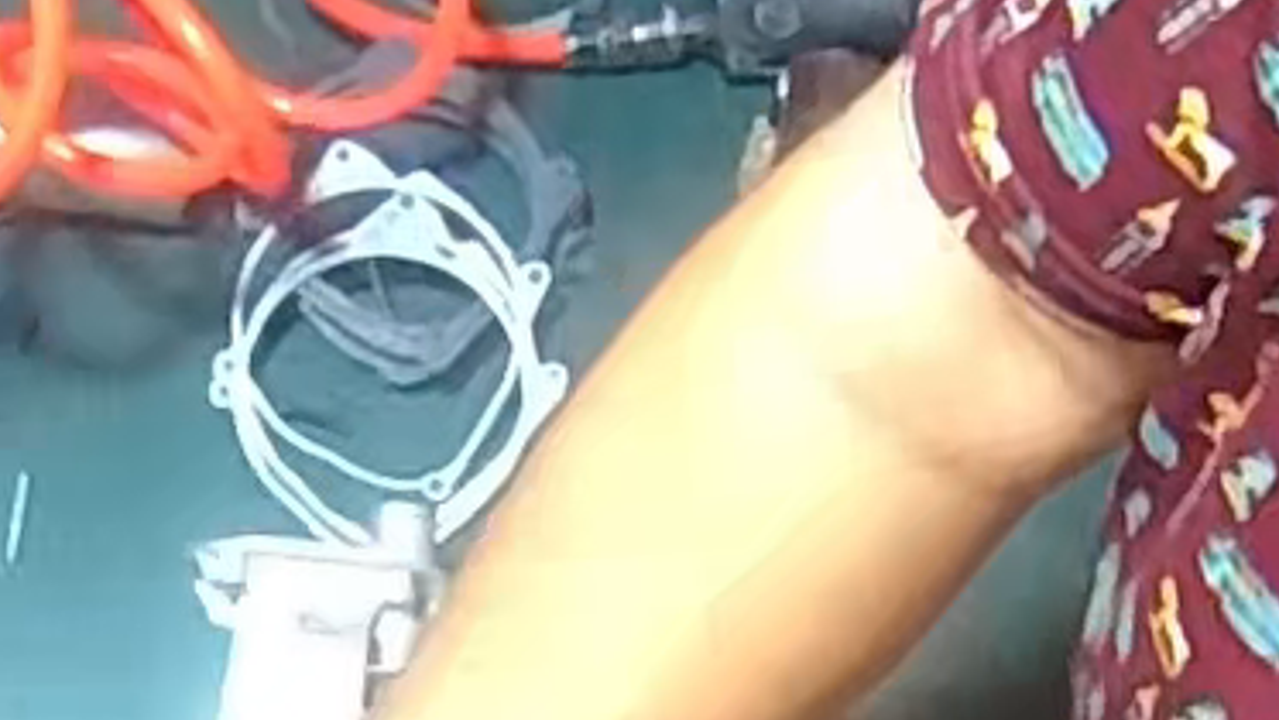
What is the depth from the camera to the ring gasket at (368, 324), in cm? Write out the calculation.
Edge pixels: (495, 217), (267, 499)
Actual size across the view ≈ 13.9 cm
Apparent size = √((495 - 267)² + (499 - 217)²) = 363 px
Focal length ≈ 2000 px
Depth = focal length · actual size / apparent size = 2000 · 13.9 / 363 = 76.6 cm
